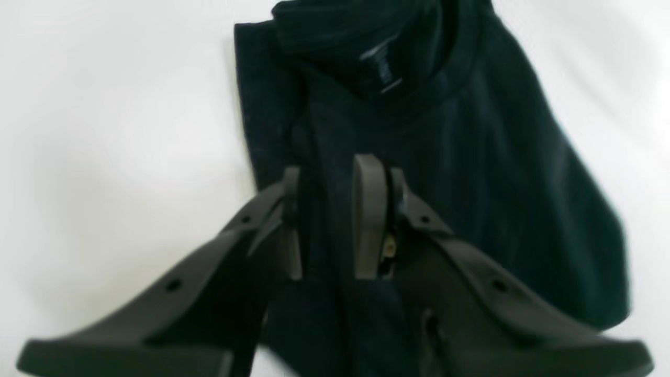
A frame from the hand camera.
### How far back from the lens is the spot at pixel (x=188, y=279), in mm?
Its depth is about 62 mm.

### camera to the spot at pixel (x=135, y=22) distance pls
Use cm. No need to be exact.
It's about 21 cm away.

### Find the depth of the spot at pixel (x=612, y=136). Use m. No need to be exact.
The spot at pixel (x=612, y=136) sits about 0.21 m away.

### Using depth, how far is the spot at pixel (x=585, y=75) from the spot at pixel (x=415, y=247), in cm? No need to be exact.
Around 24 cm, point to point.

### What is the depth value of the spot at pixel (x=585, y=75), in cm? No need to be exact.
It's roughly 22 cm from the lens.

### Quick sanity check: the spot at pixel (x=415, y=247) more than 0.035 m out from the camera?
Yep.

